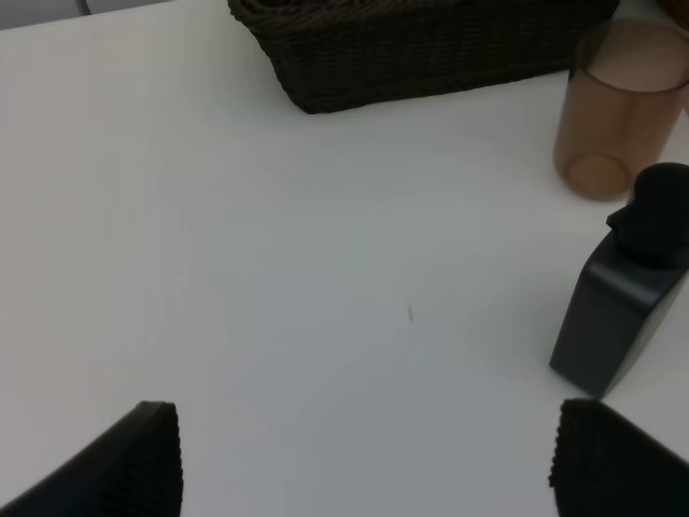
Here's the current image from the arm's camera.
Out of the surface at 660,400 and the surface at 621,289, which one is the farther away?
surface at 660,400

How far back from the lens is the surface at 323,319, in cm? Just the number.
38.8

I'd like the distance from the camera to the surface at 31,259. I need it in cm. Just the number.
41.8

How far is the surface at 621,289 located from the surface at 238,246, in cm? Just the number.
23.7

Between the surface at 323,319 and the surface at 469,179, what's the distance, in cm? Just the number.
14.9

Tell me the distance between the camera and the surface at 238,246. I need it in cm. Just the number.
42.2

